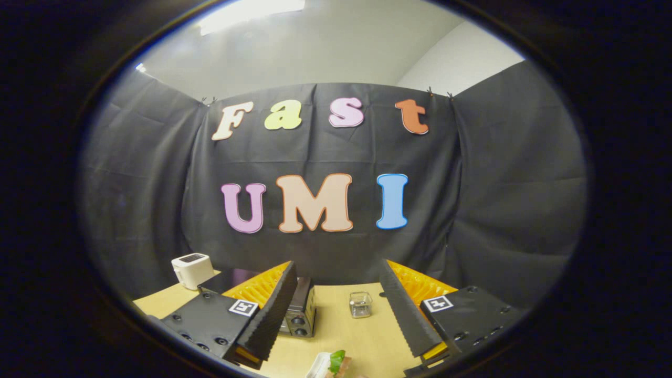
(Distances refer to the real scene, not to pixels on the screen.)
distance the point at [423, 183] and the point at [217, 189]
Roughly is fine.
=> 1175 millimetres.
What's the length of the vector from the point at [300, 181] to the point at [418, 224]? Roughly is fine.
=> 653 millimetres.
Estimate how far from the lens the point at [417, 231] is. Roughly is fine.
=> 818 millimetres.
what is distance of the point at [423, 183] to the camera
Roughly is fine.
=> 840 millimetres.
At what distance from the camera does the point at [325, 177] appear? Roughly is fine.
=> 828 millimetres.
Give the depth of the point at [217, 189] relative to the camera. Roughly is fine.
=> 830 millimetres.
